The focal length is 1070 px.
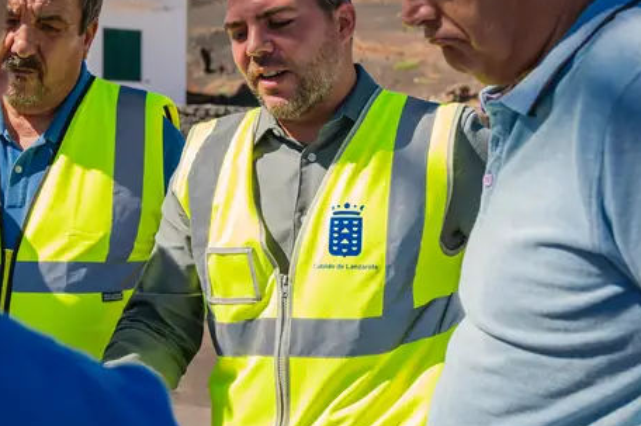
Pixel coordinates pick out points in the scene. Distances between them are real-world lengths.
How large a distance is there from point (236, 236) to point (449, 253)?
0.45 metres

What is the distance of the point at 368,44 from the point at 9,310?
27168 mm

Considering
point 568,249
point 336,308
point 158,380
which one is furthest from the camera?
point 336,308

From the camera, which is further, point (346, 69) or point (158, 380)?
point (346, 69)

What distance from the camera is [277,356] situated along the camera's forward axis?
2234 millimetres

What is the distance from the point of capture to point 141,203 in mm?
2596

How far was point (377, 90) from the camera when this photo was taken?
2522mm

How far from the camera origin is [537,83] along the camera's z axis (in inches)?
57.4

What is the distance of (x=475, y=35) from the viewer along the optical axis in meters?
1.60

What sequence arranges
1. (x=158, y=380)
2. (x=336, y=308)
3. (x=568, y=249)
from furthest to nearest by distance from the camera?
(x=336, y=308) > (x=568, y=249) > (x=158, y=380)

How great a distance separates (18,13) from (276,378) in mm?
1114

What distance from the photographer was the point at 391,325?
87.0 inches

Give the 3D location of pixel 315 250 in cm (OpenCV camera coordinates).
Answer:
(-1, 8, 224)

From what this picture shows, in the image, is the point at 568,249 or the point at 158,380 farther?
the point at 568,249

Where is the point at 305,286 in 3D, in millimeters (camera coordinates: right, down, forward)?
(-32, 148, 2228)

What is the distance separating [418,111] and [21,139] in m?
1.00

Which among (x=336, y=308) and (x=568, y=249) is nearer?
(x=568, y=249)

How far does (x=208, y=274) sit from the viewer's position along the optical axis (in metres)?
2.31

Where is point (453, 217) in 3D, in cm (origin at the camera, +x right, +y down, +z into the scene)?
(28, 1, 230)

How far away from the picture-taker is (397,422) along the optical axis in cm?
220

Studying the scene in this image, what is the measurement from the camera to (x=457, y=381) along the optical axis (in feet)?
5.14

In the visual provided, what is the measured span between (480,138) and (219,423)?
83 centimetres

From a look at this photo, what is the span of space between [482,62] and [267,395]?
36.2 inches
